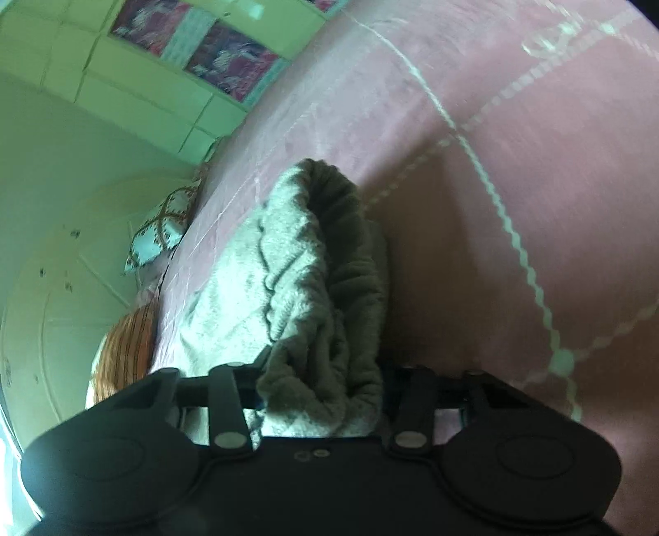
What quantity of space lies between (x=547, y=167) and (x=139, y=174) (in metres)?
2.01

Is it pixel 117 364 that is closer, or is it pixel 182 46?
pixel 117 364

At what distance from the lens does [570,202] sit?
0.315 ft

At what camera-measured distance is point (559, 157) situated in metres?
0.10

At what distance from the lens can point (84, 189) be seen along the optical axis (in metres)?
1.26

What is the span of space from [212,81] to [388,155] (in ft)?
6.00

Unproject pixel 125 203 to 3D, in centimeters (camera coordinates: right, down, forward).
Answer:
(-109.5, -43.3, 141.7)

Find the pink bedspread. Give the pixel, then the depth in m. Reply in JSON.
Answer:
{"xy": [515, 165], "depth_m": 0.128}

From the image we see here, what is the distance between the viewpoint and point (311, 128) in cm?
40.6

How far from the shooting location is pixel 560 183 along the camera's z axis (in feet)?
0.34

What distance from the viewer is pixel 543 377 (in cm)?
8.5

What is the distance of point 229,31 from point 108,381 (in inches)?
69.92

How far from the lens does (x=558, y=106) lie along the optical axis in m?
0.11

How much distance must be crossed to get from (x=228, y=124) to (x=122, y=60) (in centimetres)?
90.1

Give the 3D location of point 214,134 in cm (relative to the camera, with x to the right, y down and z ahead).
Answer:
(-71.3, -98.1, 179.2)

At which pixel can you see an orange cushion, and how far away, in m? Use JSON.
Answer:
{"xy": [128, 342], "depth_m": 0.750}

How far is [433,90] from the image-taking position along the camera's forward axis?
0.707ft

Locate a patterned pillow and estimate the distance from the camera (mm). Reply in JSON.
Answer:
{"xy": [161, 235], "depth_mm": 1029}

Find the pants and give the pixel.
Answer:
[330, 268]

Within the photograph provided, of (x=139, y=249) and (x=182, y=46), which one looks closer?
(x=139, y=249)

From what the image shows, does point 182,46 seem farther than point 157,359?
Yes
